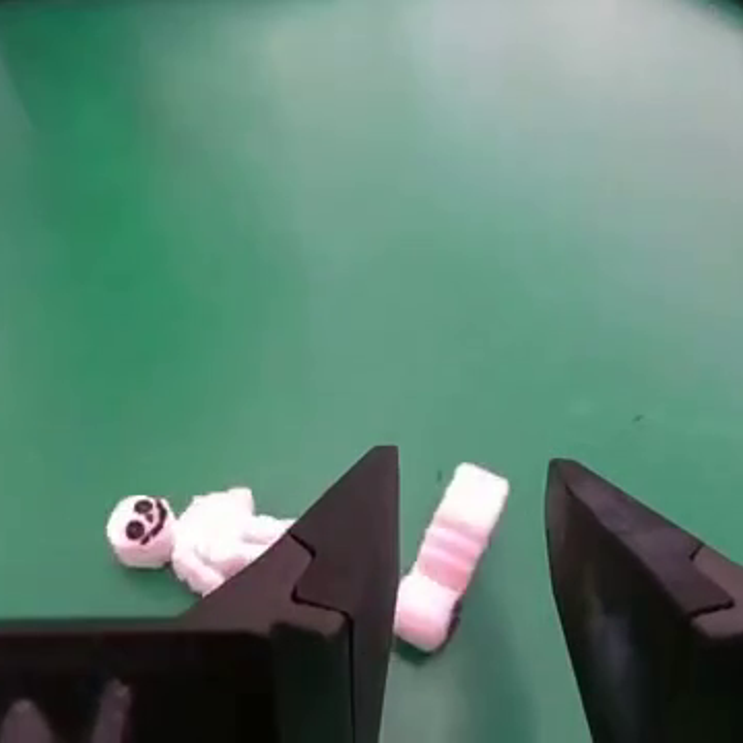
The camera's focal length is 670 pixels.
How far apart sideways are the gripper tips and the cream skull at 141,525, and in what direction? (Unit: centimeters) 6.0cm to the left.
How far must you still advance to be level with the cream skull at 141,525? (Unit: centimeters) 1.1cm.
